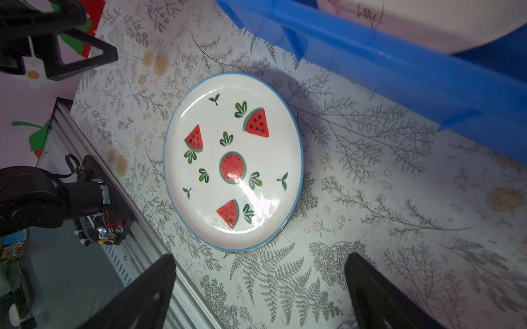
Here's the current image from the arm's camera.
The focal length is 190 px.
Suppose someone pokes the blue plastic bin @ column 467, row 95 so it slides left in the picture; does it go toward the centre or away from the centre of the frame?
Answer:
toward the centre
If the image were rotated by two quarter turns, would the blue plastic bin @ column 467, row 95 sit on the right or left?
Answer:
left
